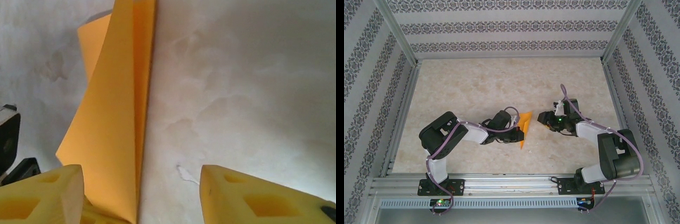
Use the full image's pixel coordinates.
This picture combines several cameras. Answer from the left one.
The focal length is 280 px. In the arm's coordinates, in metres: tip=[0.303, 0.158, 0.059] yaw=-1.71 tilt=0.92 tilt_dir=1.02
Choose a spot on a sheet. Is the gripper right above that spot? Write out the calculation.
Sheet: at (116, 107)
Going straight down, the gripper lands at: (225, 143)
Offset right in the picture ≈ -0.051 m
Offset up in the picture ≈ 0.012 m
Picture right, in the arm's axes = (cos(yaw), sin(yaw)) = (cos(-1.71), sin(-1.71)) = (-0.139, -0.990)
Picture up, in the arm's axes = (-sin(yaw), cos(yaw)) = (0.990, -0.139)
Move = offset right × picture right + offset up × picture up = -0.051 × (-0.139, -0.990) + 0.012 × (0.990, -0.139) = (0.019, 0.049) m
New position = tip + move = (0.303, 0.158) + (0.019, 0.049) = (0.322, 0.207) m
Length of the move = √(0.019² + 0.049²) = 0.053 m
Lined up (within 0.02 m)? 0.053 ≥ 0.02, so no
